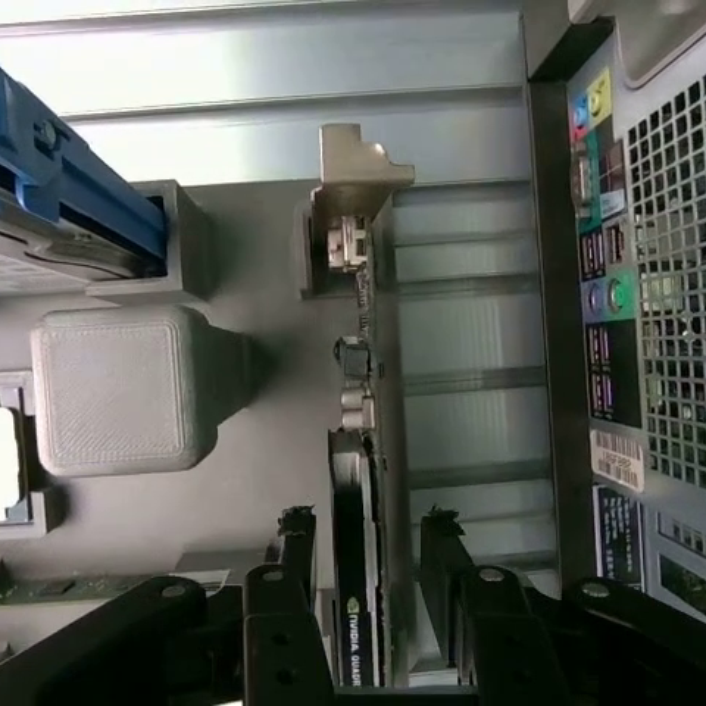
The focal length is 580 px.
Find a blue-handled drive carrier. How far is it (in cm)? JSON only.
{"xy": [9, 133], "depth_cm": 9.2}
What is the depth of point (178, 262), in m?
0.20
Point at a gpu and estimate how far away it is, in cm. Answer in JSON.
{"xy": [355, 441], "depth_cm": 16.8}
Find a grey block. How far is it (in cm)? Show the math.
Position in the image: (112, 386)
Opposite edges: (139, 308), (147, 472)
Apparent size = √((147 - 139)² + (472 - 308)²) = 164 px
Physical size ≈ 2.8 cm
Depth = focal length × physical size / apparent size = 580 × 2.8 / 164 = 9.9 cm
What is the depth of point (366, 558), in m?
0.16
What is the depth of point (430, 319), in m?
0.24
